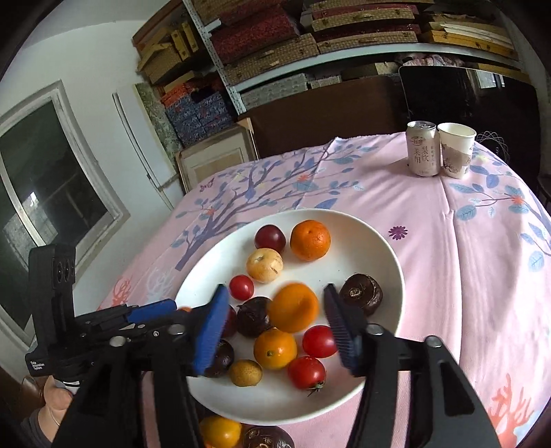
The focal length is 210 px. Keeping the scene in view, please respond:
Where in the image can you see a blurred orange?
(293, 307)

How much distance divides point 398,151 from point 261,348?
1.498 ft

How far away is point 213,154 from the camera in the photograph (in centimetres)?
126.6

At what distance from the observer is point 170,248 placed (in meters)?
0.423

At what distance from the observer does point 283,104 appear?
100.7 centimetres

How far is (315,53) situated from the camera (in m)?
0.766

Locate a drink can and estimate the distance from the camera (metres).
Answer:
(423, 149), 0.270 metres

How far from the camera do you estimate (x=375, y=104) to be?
83.2cm

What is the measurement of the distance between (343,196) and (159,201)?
1400mm

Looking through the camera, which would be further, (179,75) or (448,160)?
(179,75)

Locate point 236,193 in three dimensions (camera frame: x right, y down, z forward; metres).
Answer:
(-0.098, -0.099, 0.501)

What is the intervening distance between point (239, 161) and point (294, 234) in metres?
1.111

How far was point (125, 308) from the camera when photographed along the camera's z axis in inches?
7.04

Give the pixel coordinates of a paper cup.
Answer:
[455,150]

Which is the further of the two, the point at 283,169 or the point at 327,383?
the point at 283,169

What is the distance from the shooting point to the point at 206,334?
79 millimetres

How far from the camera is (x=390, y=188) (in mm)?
312

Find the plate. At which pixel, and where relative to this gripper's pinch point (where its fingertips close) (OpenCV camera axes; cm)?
(382, 255), offset (10.3, -1.6, 6.2)

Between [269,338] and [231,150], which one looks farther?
[231,150]

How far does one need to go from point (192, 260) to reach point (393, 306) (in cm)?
32.8

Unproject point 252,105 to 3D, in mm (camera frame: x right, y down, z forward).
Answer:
(-145, -774, 1100)
